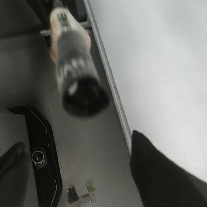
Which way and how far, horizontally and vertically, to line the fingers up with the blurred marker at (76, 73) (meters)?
left: 0.003 m, up: 0.047 m
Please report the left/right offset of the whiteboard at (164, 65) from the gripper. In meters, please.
right: 0.143 m
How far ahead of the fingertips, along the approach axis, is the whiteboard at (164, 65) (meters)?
~0.261 m
